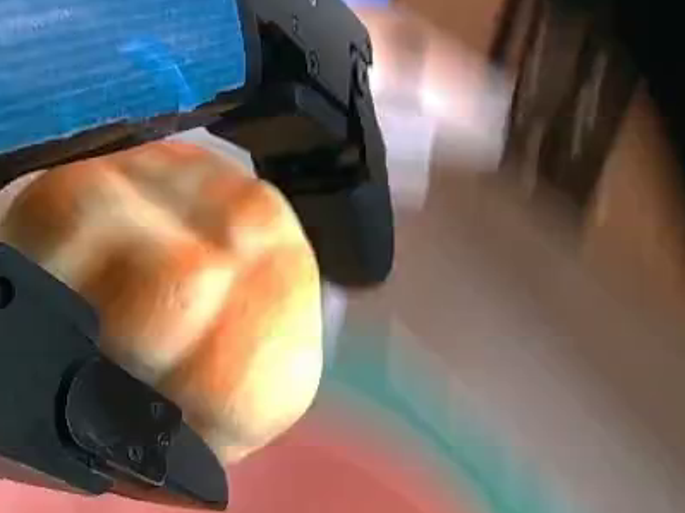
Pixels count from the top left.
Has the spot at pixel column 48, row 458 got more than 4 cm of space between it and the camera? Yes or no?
yes
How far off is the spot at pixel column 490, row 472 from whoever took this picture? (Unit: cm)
Roughly 41.6 cm.
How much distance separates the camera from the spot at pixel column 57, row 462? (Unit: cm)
The spot at pixel column 57, row 462 sits about 8.1 cm away.
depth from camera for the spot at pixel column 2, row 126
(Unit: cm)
Estimated at 5.5 cm.
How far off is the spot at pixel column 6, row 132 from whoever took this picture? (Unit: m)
Looks like 0.055 m.
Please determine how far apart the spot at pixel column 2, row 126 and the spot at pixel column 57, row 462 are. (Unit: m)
About 0.046 m, straight-line.
